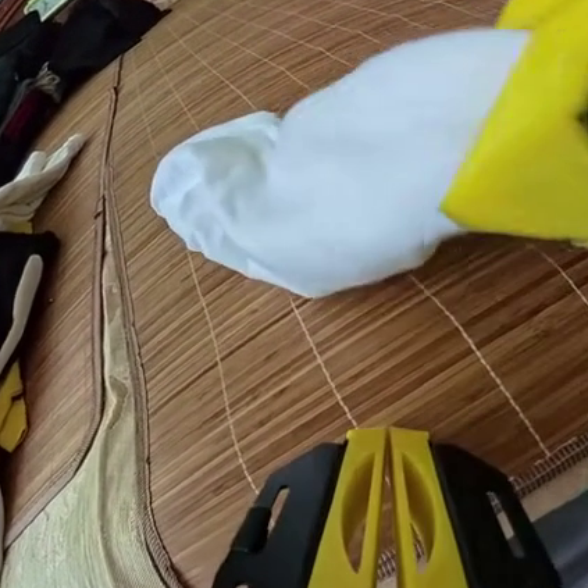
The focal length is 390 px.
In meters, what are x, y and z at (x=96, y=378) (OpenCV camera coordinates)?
(-0.178, 0.062, 0.333)

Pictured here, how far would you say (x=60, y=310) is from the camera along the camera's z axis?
445 millimetres

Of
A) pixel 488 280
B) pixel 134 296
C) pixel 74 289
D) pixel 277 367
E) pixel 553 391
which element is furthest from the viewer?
pixel 74 289

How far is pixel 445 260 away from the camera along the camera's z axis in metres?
0.208

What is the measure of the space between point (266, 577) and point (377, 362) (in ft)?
0.461

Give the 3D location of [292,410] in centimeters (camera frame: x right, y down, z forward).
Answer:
(-0.2, 5.9, 19.8)

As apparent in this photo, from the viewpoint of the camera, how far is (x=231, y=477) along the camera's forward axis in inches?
7.53

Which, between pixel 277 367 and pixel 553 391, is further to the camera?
pixel 277 367

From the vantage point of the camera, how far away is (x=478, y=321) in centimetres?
18.0

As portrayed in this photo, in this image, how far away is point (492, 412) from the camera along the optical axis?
0.498ft

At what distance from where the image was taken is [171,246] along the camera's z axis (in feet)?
1.240

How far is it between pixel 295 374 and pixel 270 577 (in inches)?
5.93

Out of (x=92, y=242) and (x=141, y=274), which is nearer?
(x=141, y=274)

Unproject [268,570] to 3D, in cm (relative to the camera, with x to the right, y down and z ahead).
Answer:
(-0.7, 5.3, 6.5)

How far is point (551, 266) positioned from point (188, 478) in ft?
0.754

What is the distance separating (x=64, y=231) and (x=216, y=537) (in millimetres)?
536

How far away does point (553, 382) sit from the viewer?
14.7cm

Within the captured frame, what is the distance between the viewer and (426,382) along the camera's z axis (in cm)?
17.4

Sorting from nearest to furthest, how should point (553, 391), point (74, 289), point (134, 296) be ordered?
point (553, 391) → point (134, 296) → point (74, 289)

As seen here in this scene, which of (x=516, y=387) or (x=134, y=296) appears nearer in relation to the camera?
(x=516, y=387)

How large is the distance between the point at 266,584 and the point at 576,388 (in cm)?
15.5

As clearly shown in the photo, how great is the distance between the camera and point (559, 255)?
0.180 m

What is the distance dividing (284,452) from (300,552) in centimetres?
11.9
